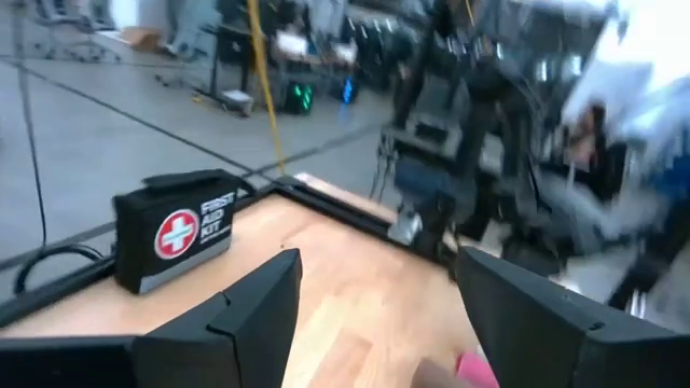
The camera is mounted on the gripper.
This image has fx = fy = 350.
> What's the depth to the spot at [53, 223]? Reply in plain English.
Its depth is about 1.82 meters.
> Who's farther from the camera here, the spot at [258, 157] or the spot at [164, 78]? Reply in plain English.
It would be the spot at [164, 78].
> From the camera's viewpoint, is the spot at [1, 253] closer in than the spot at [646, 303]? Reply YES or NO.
NO.
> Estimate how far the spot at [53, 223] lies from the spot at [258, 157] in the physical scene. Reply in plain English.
Roughly 1.75 meters.
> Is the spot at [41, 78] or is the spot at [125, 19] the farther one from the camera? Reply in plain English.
I'd go with the spot at [125, 19].
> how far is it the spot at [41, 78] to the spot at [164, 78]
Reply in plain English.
Somewhere around 1.34 meters.
